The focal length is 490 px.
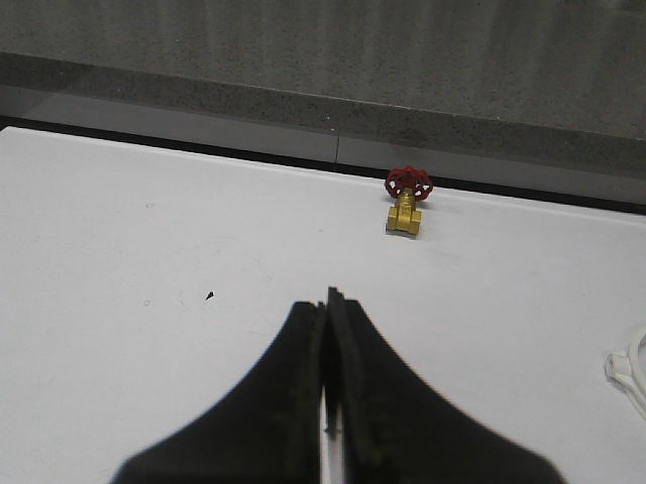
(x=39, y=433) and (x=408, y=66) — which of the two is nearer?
(x=39, y=433)

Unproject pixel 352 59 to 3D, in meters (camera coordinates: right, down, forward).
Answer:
(0.038, -0.207, 0.645)

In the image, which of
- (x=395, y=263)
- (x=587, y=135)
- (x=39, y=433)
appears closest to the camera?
(x=39, y=433)

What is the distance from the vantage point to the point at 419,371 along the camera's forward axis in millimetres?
384

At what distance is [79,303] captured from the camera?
16.37 inches

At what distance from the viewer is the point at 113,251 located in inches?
18.47

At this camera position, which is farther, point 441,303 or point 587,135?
point 587,135

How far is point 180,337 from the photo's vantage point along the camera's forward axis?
0.40 meters

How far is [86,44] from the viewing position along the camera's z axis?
24.19 inches

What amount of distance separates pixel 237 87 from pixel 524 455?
1.771ft

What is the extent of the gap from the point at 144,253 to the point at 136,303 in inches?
2.50

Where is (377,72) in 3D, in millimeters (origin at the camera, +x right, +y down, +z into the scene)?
(66, -183, 616)

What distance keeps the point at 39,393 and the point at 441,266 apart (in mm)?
349

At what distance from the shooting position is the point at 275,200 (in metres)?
0.55

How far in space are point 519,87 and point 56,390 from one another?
22.37 inches

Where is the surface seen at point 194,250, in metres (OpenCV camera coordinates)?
(-0.125, 0.030, 0.477)

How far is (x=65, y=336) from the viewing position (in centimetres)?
38.8

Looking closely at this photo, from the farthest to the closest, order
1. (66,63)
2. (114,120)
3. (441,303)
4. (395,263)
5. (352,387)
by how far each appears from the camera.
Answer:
(114,120) → (66,63) → (395,263) → (441,303) → (352,387)

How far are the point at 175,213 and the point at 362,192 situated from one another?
212mm

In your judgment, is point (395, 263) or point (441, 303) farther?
point (395, 263)

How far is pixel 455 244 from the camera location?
513mm

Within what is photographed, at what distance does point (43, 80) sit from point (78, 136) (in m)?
0.08

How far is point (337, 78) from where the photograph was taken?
592mm
